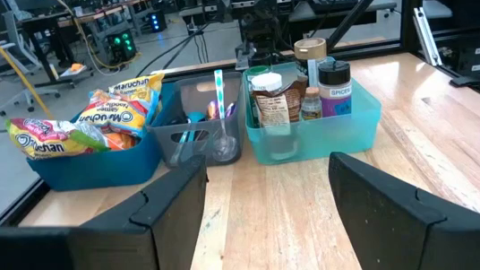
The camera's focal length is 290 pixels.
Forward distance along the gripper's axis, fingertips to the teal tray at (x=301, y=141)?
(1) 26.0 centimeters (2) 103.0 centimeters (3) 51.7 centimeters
(1)
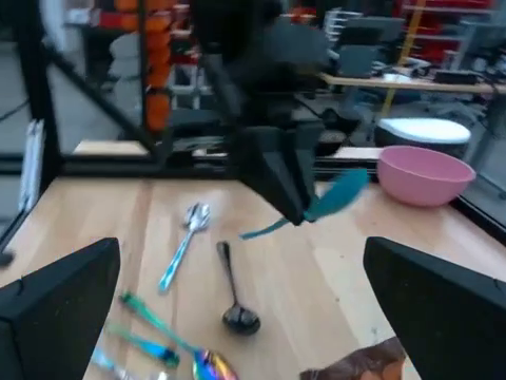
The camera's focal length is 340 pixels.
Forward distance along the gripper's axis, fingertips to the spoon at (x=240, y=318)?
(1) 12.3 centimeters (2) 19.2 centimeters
(2)
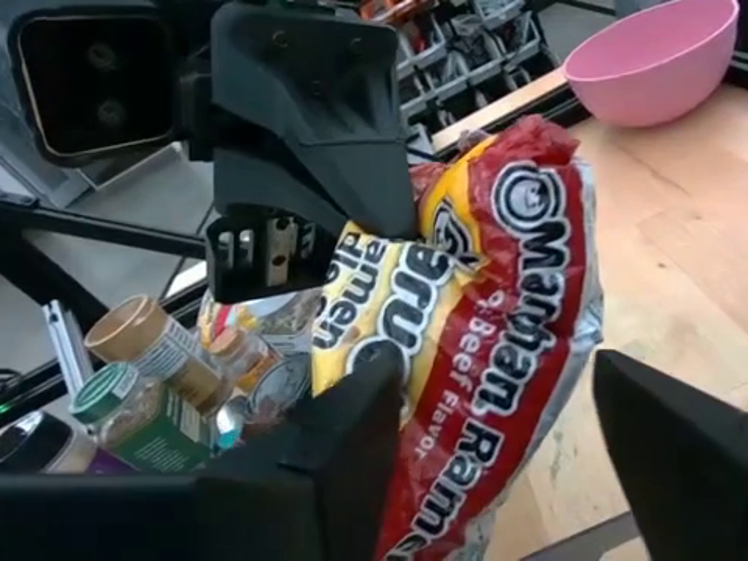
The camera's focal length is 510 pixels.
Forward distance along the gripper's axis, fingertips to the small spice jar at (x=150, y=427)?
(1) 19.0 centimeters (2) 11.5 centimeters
(1)
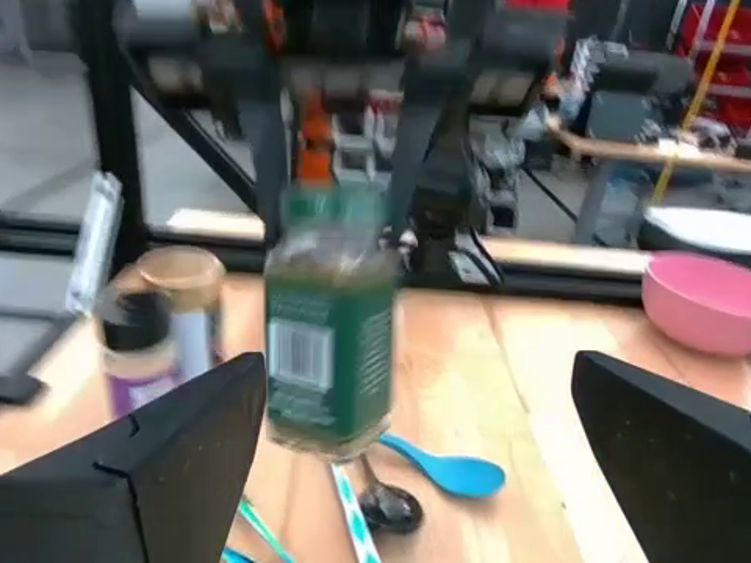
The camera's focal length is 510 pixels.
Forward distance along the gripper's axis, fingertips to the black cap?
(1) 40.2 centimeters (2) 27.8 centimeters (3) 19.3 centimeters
(3)
